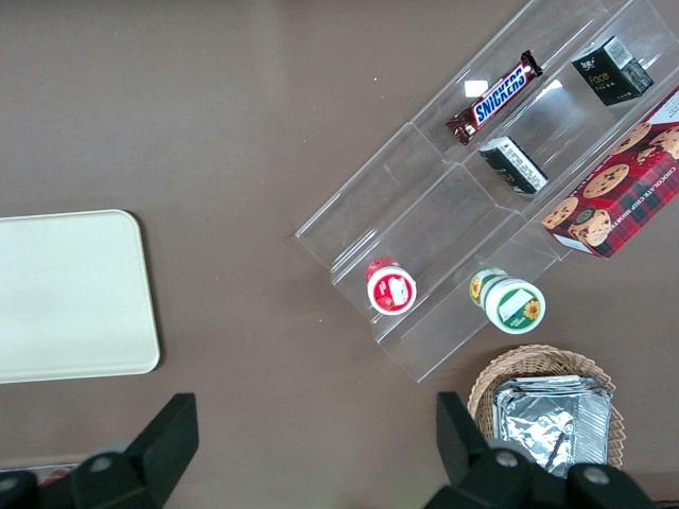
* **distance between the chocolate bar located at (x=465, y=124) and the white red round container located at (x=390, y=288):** 228 millimeters.
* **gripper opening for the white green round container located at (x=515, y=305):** 48 millimeters.
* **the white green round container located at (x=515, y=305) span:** 80 millimeters.
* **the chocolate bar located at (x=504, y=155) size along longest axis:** 76 millimeters.
